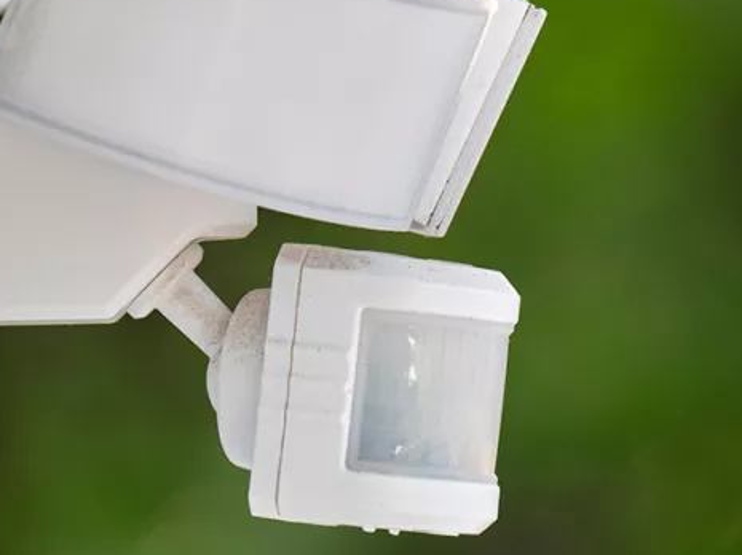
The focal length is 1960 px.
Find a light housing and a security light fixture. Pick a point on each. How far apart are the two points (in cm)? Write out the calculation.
Light housing: at (256, 58), depth ≈ 47.7 cm
Security light fixture: at (161, 173), depth ≈ 48.8 cm
Offset across the image ≈ 3.7 cm
Depth offset = 48.8 - 47.7 = 1.1 cm
Straight-line distance = sqrt(offset across the image^2 + depth offset^2) = sqrt(3.7^2 + 1.1^2) = 3.9 cm
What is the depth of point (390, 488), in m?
0.55
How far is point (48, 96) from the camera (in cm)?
48.6
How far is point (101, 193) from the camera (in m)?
0.53
